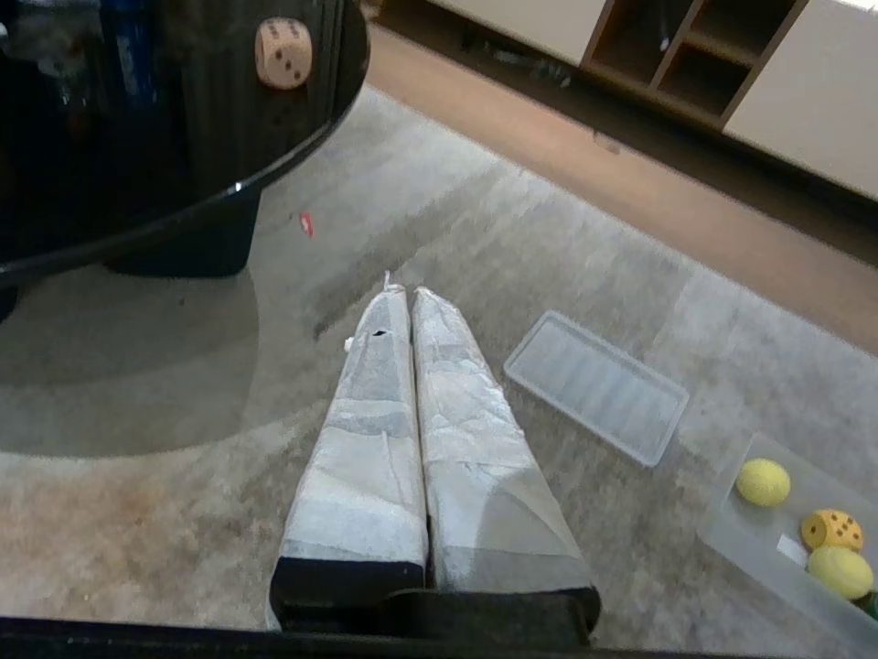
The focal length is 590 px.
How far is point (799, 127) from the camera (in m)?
1.27
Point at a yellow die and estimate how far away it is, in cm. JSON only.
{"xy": [829, 529], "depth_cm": 80.0}
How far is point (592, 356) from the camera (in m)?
1.01
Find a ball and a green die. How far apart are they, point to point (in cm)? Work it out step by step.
Ball: at (764, 479), depth ~ 83.1 cm
Green die: at (877, 602), depth ~ 74.0 cm
Gap across the image ~ 15.4 cm
Depth gap = 83.1 - 74.0 = 9.1 cm
Total distance = sqrt(gap across the image**2 + depth gap**2) = sqrt(15.4**2 + 9.1**2) = 17.9 cm
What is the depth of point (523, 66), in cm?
169.9
